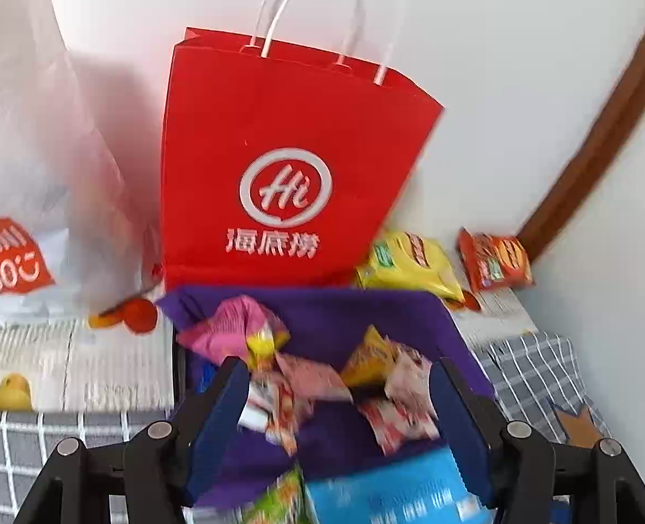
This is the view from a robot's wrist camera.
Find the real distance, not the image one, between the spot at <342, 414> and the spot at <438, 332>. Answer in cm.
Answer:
17.7
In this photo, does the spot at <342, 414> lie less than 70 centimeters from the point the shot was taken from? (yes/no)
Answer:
yes
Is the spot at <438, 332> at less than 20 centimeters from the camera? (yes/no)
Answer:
no
